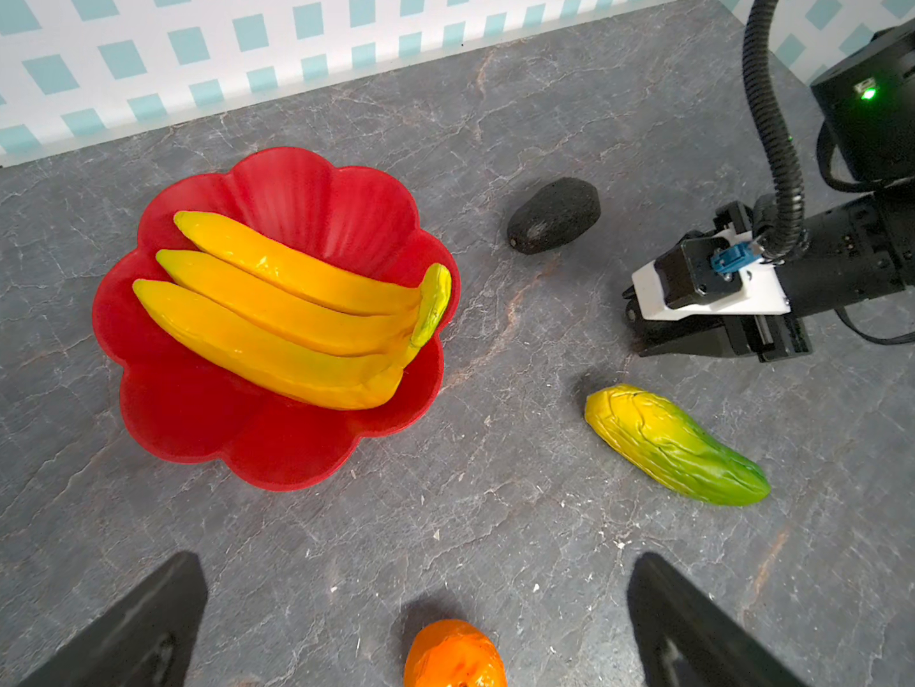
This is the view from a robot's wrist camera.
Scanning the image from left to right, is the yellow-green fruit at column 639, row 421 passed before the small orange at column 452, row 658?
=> no
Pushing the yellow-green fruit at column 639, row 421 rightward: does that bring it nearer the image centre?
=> no
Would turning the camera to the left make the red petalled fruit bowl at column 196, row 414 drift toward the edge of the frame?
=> no
